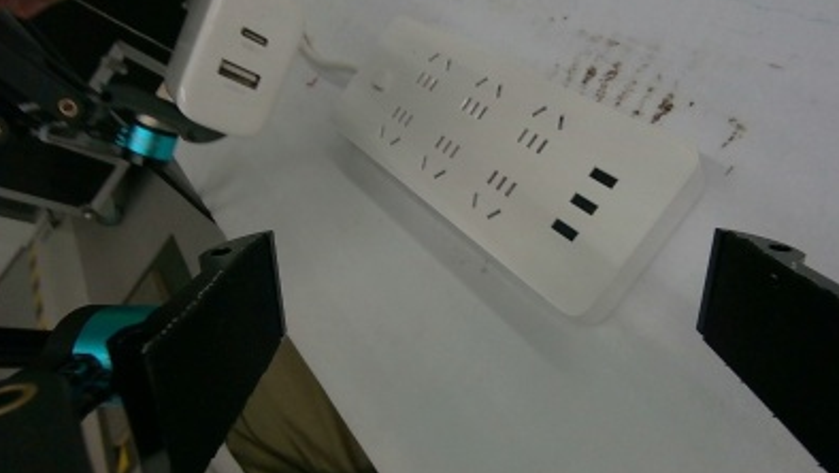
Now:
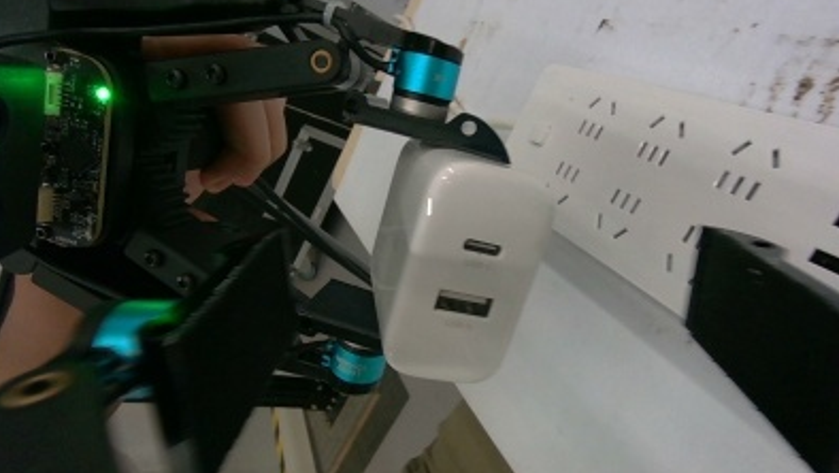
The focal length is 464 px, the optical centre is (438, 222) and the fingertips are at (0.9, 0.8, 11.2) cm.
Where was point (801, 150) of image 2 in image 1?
[579, 119]
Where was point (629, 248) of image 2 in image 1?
[447, 188]
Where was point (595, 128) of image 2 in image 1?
[430, 81]
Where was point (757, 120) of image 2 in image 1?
[553, 92]
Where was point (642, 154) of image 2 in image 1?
[465, 108]
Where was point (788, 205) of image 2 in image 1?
[564, 159]
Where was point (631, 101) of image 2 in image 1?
[464, 61]
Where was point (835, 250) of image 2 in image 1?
[587, 194]
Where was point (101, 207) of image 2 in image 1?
out of view
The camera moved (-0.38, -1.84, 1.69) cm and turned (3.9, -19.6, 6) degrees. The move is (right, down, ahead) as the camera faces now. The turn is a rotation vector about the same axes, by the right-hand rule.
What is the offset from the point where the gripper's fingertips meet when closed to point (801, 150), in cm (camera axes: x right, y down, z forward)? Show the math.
Same point in image 1: (579, 119)
Lens distortion: small
Without the rotation = (579, 119) rotated by (-3.9, 19.6, -6) degrees = (764, 111)
Shift in y = 111 − 150 = -39 px
Pixels from centre = 111 − 222 = -111 px
Depth = (focal length × move down − pixels from centre × move ahead) / shift = (464 × (-1.84) − (-111) × 1.69) / (-39) = (-853.76 − (-187.59)) / (-39) = -666.17 / (-39) = 17.1 cm
Right of the camera = (x − centre x) × depth / focal length = (801 − 438) × 17.1 / 464 = 13.4 cm
Down from the camera = (y − centre y) × depth / focal length = (150 − 222) × 17.1 / 464 = -2.7 cm
Offset = (right, down, depth) − fingertips = (13.4, -2.7, 17.1) − (0.9, 0.8, 11.2) = (12.5, -3.5, 5.9) cm
Would closing now pinch that exact spot? no
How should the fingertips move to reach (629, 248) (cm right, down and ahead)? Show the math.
Same point in image 1: (447, 188)
Lens distortion: small
Without the rotation = (447, 188) rotated by (-3.9, 19.6, -6) degrees = (611, 209)
Shift in y = 209 − 248 = -39 px
Pixels from centre = 209 − 222 = -13 px
Depth = (focal length × move down − pixels from centre × move ahead) / shift = (464 × (-1.84) − (-13) × 1.69) / (-39) = (-853.76 − (-21.97)) / (-39) = -831.79 / (-39) = 21.3 cm
Right of the camera = (x − centre x) × depth / focal length = (629 − 438) × 21.3 / 464 = 8.8 cm
Down from the camera = (y − centre y) × depth / focal length = (248 − 222) × 21.3 / 464 = 1.2 cm
Offset = (right, down, depth) − fingertips = (8.8, 1.2, 21.3) − (0.9, 0.8, 11.2) = (7.9, 0.4, 10.1) cm
Would closing now pinch that exact spot? no
